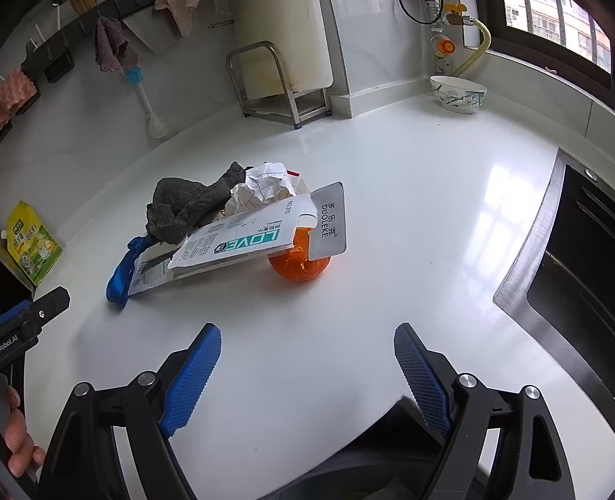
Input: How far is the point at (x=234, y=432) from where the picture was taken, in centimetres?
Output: 12.4 centimetres
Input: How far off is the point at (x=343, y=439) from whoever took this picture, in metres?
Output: 0.113 metres
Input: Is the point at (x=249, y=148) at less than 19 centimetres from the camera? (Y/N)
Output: N
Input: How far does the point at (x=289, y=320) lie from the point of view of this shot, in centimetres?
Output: 17.2 centimetres
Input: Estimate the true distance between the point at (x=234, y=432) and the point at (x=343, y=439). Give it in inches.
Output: 2.7 inches
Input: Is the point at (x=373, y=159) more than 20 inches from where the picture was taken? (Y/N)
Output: N
